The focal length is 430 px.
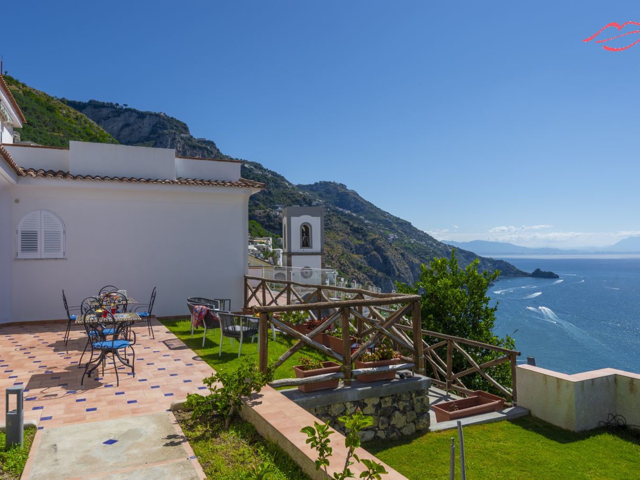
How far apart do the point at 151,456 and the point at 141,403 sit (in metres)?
1.68

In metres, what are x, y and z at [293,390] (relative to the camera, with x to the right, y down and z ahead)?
(-0.33, 1.86, 5.36)

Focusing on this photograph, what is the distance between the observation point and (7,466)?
330 cm

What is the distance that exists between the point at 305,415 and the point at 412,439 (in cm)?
257

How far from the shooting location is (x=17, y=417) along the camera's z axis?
144 inches

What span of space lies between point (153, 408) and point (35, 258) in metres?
7.89

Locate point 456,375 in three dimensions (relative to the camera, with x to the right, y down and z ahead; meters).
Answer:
(2.55, 2.52, 8.11)

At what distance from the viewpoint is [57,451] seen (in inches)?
143

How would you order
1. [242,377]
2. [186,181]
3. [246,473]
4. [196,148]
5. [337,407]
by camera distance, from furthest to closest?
[196,148] → [186,181] → [337,407] → [242,377] → [246,473]

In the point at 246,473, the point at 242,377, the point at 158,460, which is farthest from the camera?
the point at 242,377

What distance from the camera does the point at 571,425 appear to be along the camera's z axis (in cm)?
587

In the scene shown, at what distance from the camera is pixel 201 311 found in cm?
887

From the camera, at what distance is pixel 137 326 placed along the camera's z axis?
10714 millimetres

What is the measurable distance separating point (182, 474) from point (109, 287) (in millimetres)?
9287

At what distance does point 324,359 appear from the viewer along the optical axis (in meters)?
8.26

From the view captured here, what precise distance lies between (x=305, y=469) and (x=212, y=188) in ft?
33.0

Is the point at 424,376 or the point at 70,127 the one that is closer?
the point at 424,376

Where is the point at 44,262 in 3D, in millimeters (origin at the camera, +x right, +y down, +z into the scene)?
(-6936, 558, 10747)

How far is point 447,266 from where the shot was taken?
45.6 feet

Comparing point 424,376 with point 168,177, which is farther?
point 168,177

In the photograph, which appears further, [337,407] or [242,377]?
[337,407]

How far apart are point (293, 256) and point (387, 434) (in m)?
29.3

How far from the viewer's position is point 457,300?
1302cm
